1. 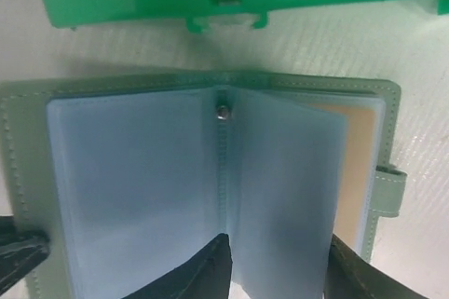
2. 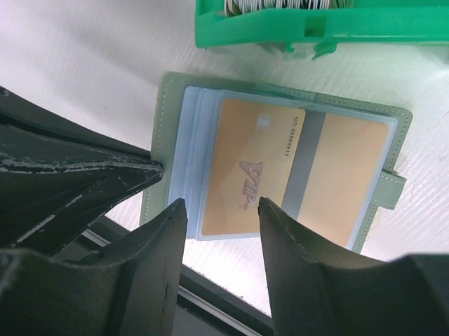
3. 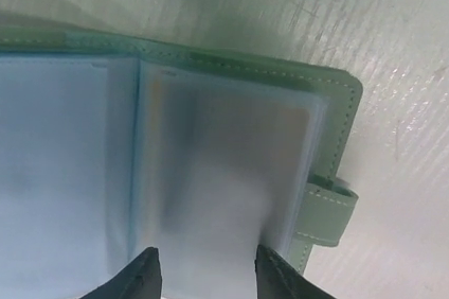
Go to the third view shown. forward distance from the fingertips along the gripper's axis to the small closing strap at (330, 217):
0.6 in
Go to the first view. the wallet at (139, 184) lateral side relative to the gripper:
Left
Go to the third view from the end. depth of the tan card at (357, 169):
6.3 in
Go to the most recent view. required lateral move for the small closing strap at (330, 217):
Right
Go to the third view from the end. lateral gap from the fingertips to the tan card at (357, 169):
1.4 in to the right
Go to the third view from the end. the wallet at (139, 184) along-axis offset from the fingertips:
0.2 in
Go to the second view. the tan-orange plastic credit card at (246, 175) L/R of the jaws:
Right
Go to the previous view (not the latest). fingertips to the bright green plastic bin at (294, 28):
3.6 in
